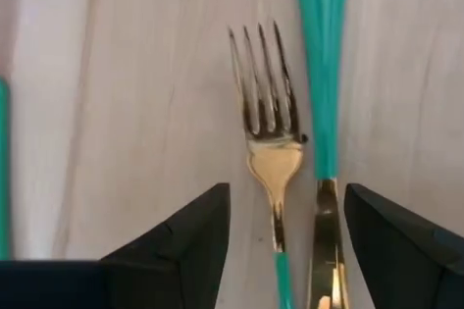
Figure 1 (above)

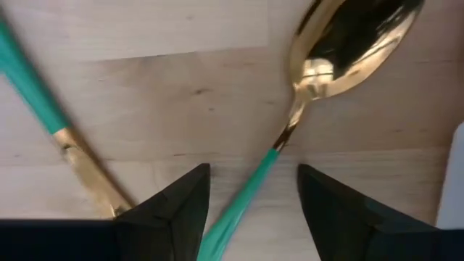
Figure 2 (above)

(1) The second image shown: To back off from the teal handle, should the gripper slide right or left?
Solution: Right
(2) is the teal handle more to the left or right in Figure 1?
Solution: Right
